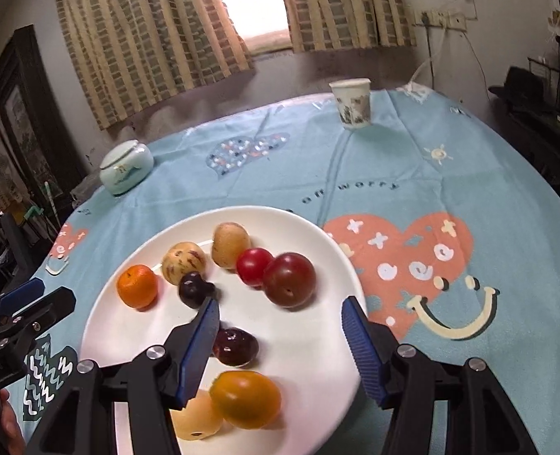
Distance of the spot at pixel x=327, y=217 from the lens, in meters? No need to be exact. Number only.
0.26
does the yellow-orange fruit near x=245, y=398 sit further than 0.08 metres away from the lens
Yes.
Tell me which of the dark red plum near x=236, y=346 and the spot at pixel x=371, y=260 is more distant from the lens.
spot at pixel x=371, y=260
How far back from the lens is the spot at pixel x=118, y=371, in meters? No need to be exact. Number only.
0.07
